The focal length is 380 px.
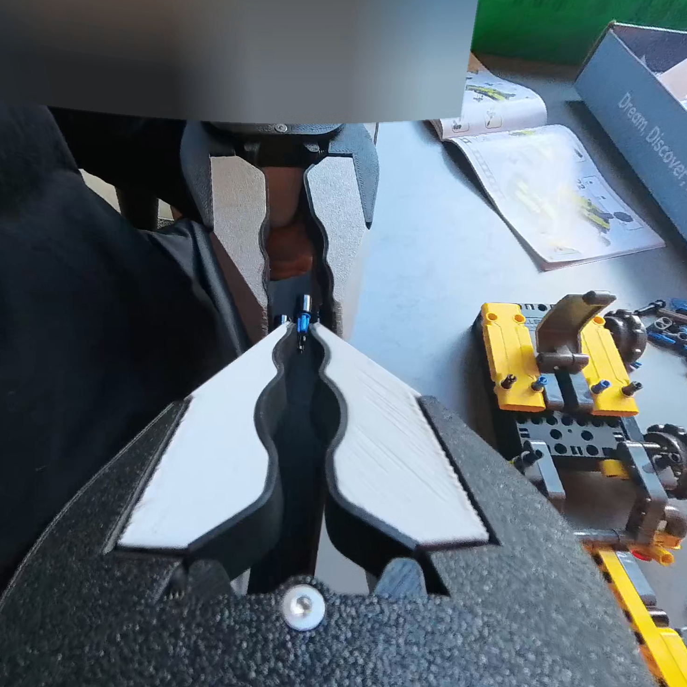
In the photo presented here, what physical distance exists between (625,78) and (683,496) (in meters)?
0.409

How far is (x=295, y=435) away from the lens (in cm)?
22.4

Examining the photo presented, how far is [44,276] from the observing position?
0.550 ft

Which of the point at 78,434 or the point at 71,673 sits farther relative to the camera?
the point at 78,434

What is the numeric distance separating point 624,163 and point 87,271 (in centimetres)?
50.8

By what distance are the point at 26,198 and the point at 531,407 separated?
289 millimetres

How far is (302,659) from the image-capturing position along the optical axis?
0.145 feet

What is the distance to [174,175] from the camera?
0.277 metres

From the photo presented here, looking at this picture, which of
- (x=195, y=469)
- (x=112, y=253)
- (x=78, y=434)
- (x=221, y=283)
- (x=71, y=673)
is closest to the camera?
(x=71, y=673)

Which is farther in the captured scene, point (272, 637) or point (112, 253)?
point (112, 253)

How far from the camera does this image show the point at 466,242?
33.3 cm

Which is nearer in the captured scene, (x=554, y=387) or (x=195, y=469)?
(x=195, y=469)

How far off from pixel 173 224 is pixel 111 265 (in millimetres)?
183

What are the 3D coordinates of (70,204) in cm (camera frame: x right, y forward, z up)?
(-15.7, 20.6, 7.9)

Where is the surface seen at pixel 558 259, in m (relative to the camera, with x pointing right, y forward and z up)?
(0.171, 0.330, 0.066)

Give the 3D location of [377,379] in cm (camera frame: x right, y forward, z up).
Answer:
(0.9, 10.5, -1.0)

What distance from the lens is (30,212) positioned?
0.585ft

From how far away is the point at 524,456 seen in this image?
0.636 feet

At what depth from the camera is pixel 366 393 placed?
9.9 cm

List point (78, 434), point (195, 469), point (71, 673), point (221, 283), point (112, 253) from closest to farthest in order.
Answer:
point (71, 673)
point (195, 469)
point (78, 434)
point (112, 253)
point (221, 283)

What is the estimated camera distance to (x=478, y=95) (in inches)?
17.41

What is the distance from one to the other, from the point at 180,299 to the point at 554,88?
0.524 m

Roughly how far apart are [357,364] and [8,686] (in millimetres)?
92
